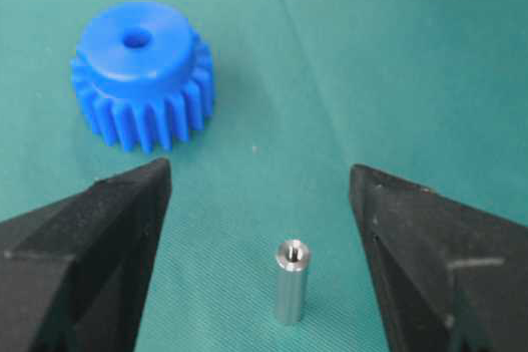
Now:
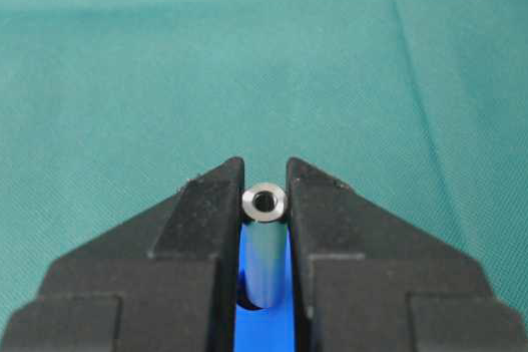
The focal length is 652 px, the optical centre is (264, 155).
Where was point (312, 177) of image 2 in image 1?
on the gripper
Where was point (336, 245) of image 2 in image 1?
on the gripper
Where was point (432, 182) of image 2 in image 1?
[279, 8]
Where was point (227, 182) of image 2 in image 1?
on the gripper
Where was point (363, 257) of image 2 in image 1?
on the gripper
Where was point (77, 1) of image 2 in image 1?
out of view
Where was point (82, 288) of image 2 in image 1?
on the gripper
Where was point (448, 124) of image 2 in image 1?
out of view
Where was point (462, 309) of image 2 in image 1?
on the gripper
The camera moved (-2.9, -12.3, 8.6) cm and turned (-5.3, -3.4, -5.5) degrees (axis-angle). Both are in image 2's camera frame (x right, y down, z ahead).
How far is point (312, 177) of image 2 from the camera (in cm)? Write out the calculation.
Match in image 1: it moves with the camera, so can't triangulate
Depth ≈ 13.6 cm
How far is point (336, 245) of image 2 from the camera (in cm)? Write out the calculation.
Match in image 1: it moves with the camera, so can't triangulate
Depth ≈ 10.2 cm
